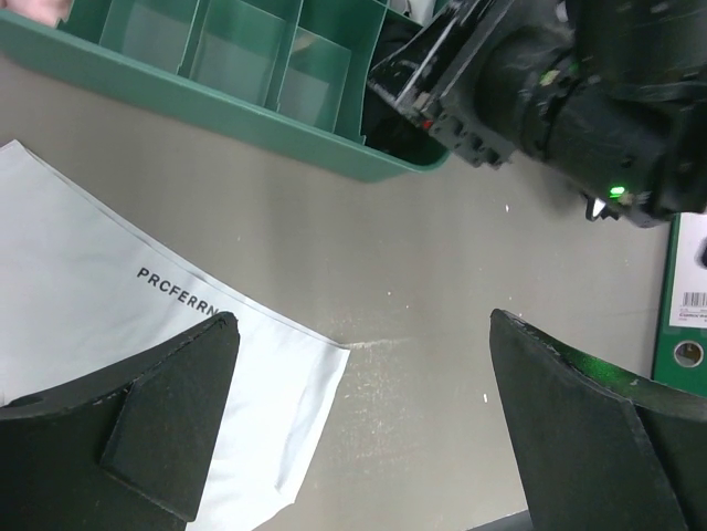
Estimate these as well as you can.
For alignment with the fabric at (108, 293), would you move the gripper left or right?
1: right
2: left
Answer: 2
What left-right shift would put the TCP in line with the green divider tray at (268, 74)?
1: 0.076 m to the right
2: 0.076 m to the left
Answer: 2
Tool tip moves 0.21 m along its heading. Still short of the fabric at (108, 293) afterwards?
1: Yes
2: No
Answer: 2
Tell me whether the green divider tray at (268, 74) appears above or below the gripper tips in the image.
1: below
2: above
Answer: 2
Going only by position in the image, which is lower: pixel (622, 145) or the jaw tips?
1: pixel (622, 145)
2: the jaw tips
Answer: 2
